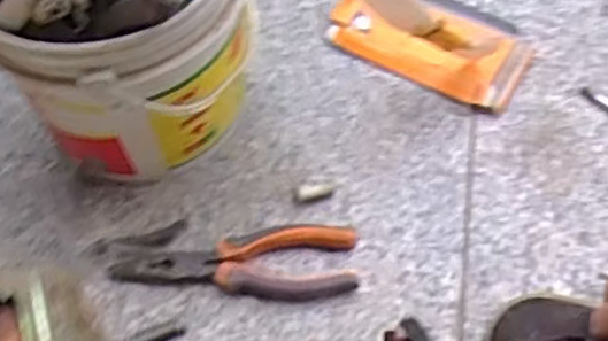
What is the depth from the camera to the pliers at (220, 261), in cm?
60.2
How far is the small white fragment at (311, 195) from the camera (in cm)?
63.2
